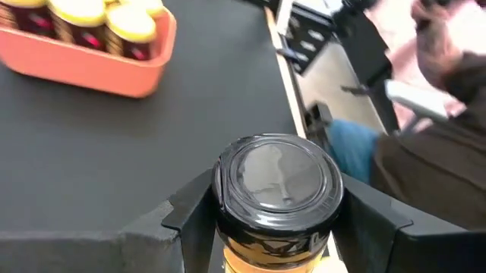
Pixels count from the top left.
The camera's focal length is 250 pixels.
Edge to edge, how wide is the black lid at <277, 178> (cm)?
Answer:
4.1 cm
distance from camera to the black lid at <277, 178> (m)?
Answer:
0.084 m
